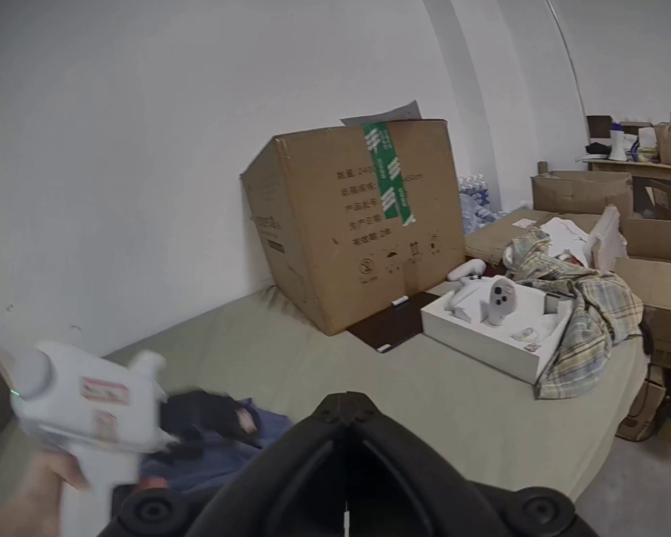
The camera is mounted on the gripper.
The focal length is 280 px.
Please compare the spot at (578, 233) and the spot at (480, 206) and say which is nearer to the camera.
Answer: The spot at (578, 233).
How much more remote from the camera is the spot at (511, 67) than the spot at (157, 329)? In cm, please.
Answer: ~53.0cm.
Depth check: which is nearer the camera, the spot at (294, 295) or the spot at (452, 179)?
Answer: The spot at (452, 179).
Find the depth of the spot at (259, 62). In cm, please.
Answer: ~102.8cm.
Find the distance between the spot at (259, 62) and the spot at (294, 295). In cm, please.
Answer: ~105.5cm.
